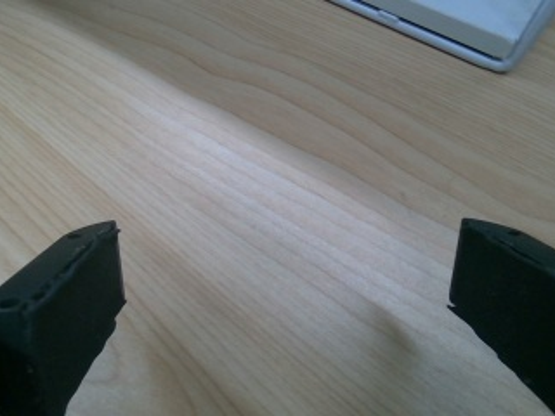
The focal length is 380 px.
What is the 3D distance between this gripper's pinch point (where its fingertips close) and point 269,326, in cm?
3.0

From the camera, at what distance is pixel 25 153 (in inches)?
5.45

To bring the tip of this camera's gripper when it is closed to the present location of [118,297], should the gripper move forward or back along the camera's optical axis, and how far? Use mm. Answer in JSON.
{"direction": "back", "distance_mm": 30}

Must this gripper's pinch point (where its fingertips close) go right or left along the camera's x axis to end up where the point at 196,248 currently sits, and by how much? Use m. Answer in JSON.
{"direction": "left", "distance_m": 0.028}

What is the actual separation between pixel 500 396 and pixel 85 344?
0.364ft

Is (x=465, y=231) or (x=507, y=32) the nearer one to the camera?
(x=465, y=231)

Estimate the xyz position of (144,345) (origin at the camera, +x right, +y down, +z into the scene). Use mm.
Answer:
(-39, 41, 109)

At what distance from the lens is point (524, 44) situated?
16.8cm

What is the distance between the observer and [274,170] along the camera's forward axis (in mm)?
143

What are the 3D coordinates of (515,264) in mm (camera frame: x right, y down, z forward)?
(46, 11, 75)

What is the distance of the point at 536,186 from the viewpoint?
0.148 metres

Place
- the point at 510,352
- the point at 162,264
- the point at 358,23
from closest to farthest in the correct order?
the point at 510,352, the point at 162,264, the point at 358,23

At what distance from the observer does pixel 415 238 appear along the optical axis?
13.4 centimetres

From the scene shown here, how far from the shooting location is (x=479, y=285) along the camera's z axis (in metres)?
0.085

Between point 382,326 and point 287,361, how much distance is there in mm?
31

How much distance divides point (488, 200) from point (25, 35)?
0.215 m

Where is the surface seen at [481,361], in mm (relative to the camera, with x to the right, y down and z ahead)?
(60, 45, 115)

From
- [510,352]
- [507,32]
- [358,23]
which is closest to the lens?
[510,352]

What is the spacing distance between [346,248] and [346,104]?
0.067 meters

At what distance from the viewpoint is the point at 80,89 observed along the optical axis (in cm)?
15.7

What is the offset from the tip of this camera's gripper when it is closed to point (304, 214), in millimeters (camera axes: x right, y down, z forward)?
(8, -4, 22)

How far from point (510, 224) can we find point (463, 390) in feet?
0.204

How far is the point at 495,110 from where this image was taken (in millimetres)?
167

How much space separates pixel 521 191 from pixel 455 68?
0.067 m

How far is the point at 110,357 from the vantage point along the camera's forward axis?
10.6 centimetres

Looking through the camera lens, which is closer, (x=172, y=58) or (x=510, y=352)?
(x=510, y=352)

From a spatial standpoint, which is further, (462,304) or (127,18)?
(127,18)
